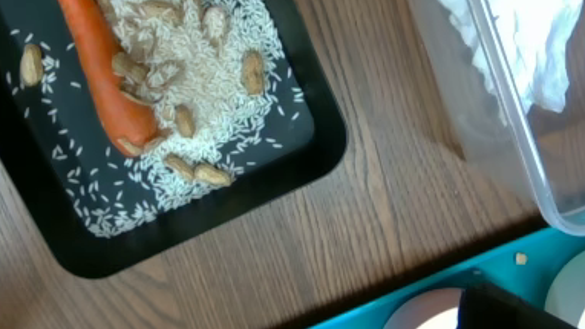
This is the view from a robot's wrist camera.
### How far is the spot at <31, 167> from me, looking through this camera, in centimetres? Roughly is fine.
Depth: 30 centimetres.

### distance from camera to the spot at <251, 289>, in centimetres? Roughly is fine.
About 35 centimetres from the camera.

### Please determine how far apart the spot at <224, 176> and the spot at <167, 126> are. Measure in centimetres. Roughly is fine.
roughly 5 centimetres

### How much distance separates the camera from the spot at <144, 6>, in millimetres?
Roughly 287 millimetres from the viewpoint.

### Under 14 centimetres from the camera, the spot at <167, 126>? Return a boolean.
False

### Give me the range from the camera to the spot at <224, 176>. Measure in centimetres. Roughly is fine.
Close to 32 centimetres.

